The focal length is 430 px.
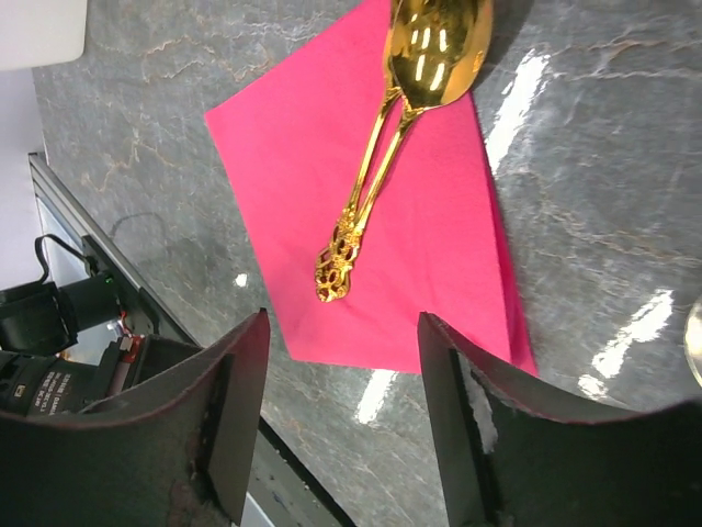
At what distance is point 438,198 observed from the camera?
214 millimetres

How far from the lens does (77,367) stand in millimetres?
295

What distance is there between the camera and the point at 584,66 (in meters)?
0.16

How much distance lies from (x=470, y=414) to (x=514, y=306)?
0.13m

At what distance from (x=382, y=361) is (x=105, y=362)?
0.19 m

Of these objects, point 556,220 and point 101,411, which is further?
point 556,220

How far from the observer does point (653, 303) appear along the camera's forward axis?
0.550ft

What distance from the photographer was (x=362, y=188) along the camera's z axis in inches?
9.58

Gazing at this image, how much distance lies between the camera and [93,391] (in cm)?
27.6

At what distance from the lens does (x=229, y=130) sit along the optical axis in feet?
1.02

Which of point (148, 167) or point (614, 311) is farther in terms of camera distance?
point (148, 167)

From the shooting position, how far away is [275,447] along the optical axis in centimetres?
42.1

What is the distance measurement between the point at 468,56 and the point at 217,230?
26.1 cm

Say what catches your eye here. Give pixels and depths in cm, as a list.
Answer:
- spoon bowl (439, 49): 16.9 cm
- gold utensils (368, 187): 24.1 cm

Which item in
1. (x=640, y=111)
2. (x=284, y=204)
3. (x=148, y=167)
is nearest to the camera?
(x=640, y=111)

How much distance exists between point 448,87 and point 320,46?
0.09 m

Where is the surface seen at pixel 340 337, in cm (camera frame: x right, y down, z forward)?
(-0.6, 5.1, 29.9)

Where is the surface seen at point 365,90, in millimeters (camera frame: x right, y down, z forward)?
(9, -91, 224)
